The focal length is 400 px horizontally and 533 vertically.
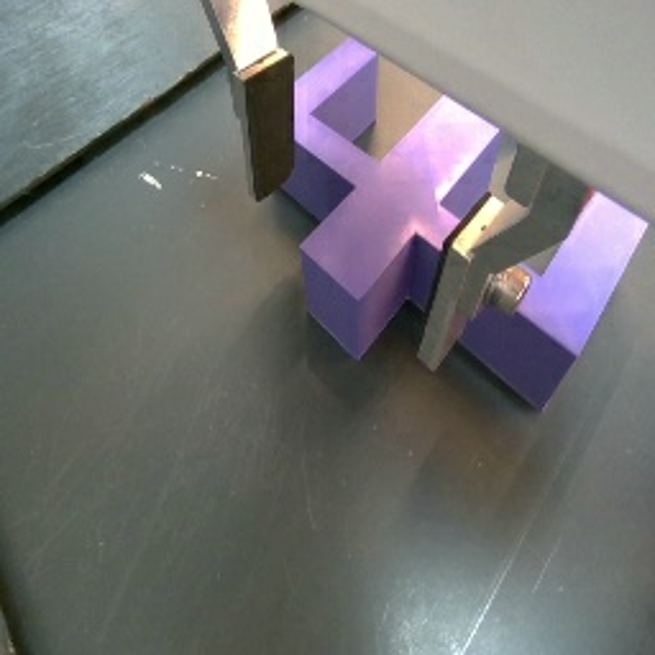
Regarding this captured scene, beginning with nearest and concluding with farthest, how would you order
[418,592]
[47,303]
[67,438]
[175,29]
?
[418,592] → [67,438] → [47,303] → [175,29]

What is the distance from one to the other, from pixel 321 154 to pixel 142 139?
129mm

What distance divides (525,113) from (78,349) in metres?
0.183

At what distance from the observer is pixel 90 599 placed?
132 mm

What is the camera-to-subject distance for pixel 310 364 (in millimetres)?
165

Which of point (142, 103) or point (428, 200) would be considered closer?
point (428, 200)

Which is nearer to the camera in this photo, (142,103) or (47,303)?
(47,303)

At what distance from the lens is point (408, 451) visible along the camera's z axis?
0.482ft

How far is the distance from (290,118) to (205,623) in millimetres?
141

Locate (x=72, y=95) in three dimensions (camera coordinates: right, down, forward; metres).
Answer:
(-0.141, -0.100, 0.226)

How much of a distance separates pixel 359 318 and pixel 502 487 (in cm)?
6.7

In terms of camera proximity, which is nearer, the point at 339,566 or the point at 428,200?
the point at 339,566

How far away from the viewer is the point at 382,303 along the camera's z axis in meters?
0.157

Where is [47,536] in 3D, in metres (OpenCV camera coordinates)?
(-0.098, 0.055, 0.142)

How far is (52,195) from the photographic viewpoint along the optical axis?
224 mm

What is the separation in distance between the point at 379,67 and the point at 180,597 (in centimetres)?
24.5

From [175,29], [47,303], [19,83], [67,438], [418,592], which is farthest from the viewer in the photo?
[175,29]

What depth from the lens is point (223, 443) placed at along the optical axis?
0.153 metres

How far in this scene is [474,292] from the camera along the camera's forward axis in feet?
0.377

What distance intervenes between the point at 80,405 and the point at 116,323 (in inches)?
1.24

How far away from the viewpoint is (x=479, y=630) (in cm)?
12.1

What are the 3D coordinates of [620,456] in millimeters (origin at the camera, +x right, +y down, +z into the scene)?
(107, 34, 141)

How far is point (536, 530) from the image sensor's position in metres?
0.132
